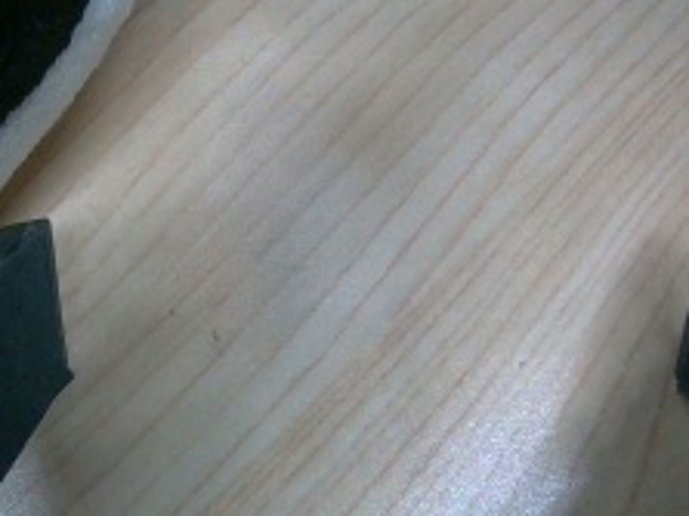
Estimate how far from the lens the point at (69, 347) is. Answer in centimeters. approx. 9.8 cm
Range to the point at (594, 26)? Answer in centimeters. approx. 12.6 cm
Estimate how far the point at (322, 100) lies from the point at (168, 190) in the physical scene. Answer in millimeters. approx. 31 mm
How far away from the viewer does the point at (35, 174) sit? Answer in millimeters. approx. 107 mm
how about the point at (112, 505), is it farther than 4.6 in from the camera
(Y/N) N
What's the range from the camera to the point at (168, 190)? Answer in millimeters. approx. 108 mm
